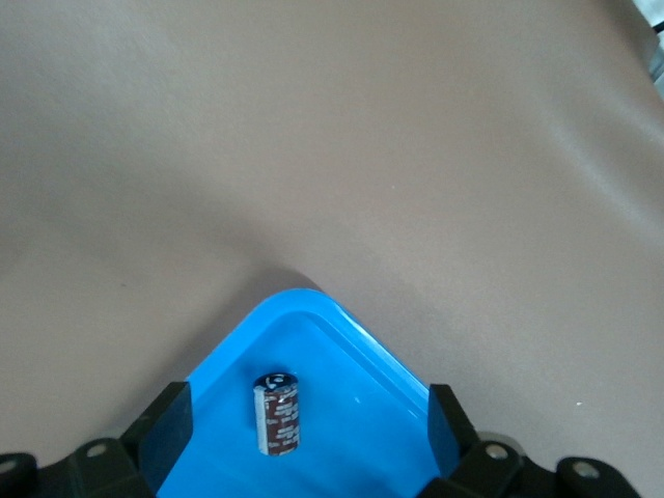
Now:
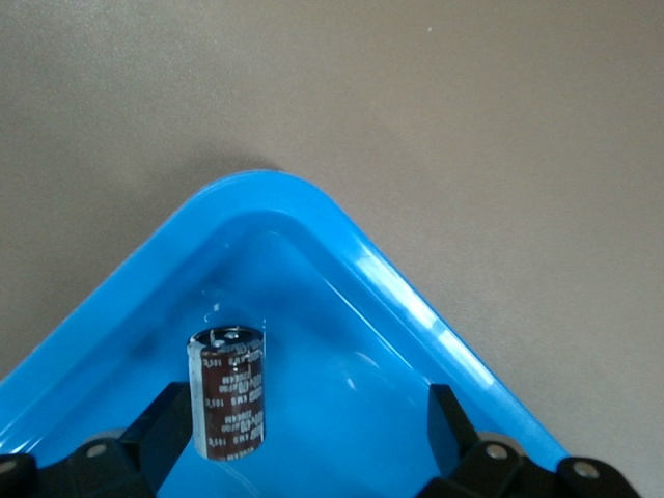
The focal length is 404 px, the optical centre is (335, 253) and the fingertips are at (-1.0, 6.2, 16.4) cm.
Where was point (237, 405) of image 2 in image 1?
[285, 422]
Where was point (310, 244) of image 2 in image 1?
[327, 326]
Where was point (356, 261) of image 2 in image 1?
[355, 338]
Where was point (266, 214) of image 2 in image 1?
[299, 312]
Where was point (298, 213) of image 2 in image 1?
[319, 311]
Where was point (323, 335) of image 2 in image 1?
[337, 378]
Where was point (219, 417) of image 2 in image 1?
[275, 430]
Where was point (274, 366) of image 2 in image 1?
[306, 398]
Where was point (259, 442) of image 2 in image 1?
[297, 444]
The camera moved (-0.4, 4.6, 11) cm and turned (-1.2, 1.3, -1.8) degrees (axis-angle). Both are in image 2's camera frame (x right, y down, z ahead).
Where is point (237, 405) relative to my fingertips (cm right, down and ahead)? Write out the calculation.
Same point in image 1: (285, 422)
Lens distortion: small
Without the rotation = (285, 422) rotated by (1.2, -1.3, 1.8) degrees = (271, 411)
Parallax in x = 271 - 237 = 34 px
Pixels from centre = 271 - 335 = -64 px
Depth = (focal length * move right - pixels from centre * move ahead) / parallax = (404 * (-0.4) - (-64) * 11) / 34 = (-161.6 - (-704)) / 34 = 542.4 / 34 = 16.0 cm
Right of the camera = (x - centre x) * depth / focal length = (237 - 335) * 16.0 / 404 = -3.9 cm
Down from the camera = (y - centre y) * depth / focal length = (405 - 253) * 16.0 / 404 = 6.0 cm
Offset = (right, down, depth) - fingertips = (-3.9, 6.0, 16.0) - (-1.0, 6.2, 16.4) = (-2.9, -0.2, -0.4) cm
Between the fingers? maybe
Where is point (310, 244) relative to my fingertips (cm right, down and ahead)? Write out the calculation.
Same point in image 1: (327, 326)
Lens distortion: small
Without the rotation = (327, 326) rotated by (1.2, -1.3, 1.8) degrees = (316, 317)
Parallax in y = 317 - 244 = 73 px
Pixels from centre = 317 - 253 = 64 px
Depth = (focal length * move down - pixels from centre * move ahead) / parallax = (404 * 4.6 - 64 * 11) / 73 = (1858.4 - 704) / 73 = 1154.4 / 73 = 15.8 cm
Right of the camera = (x - centre x) * depth / focal length = (310 - 335) * 15.8 / 404 = -1.0 cm
Down from the camera = (y - centre y) * depth / focal length = (244 - 253) * 15.8 / 404 = -0.4 cm
Offset = (right, down, depth) - fingertips = (-1.0, -0.4, 15.8) - (-1.0, 6.2, 16.4) = (0.0, -6.6, -0.6) cm
Between the fingers? no
